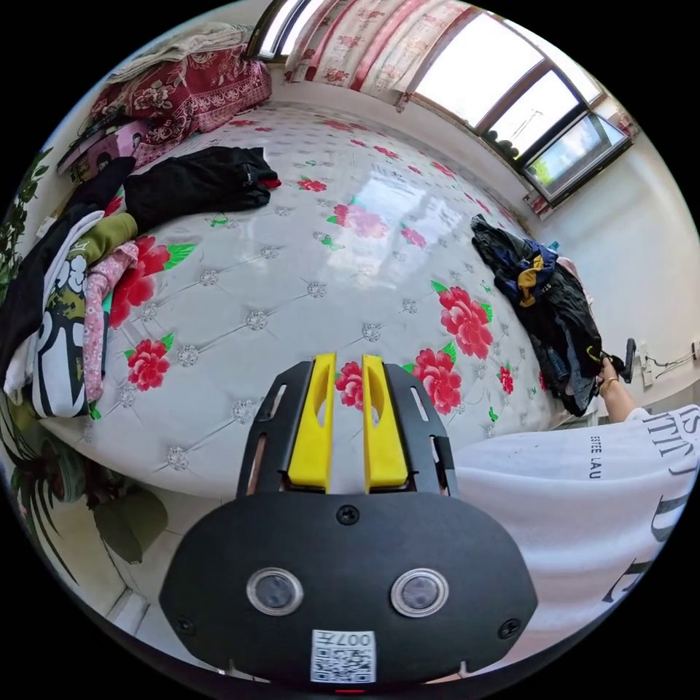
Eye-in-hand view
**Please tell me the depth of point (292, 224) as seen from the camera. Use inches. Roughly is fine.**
About 14 in.

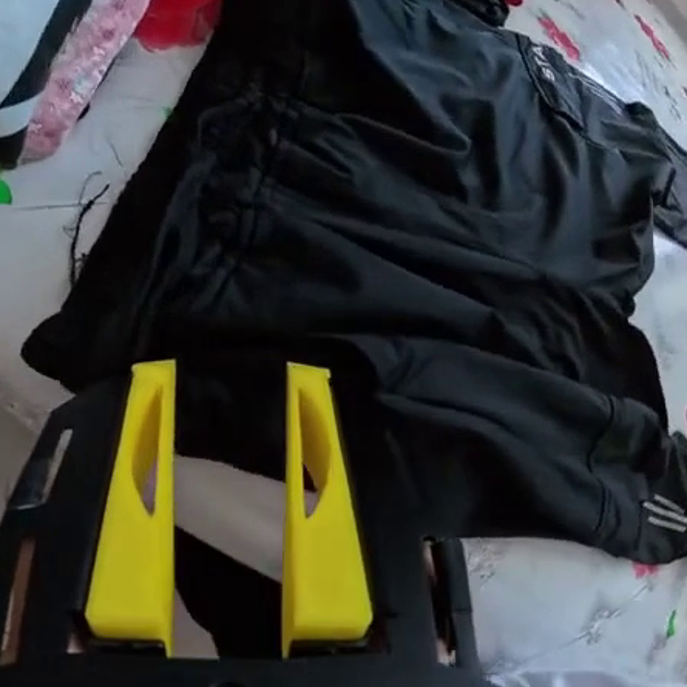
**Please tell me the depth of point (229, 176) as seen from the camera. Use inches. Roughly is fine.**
About 9 in.

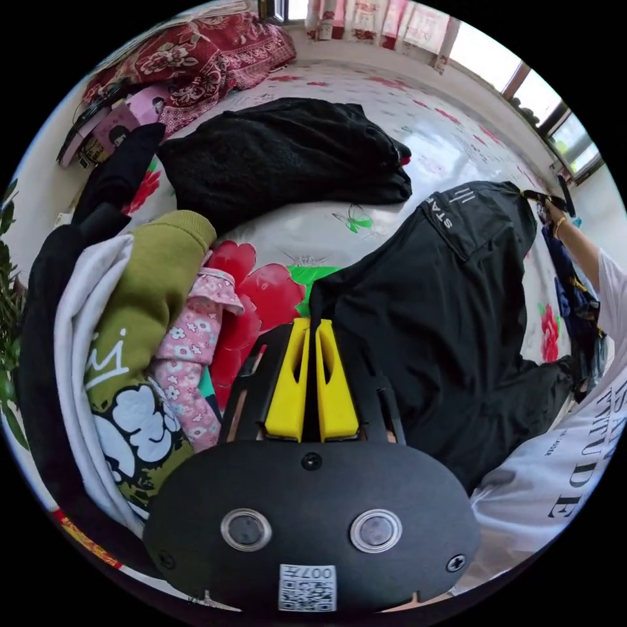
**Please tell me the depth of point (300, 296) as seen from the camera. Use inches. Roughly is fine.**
About 8 in.

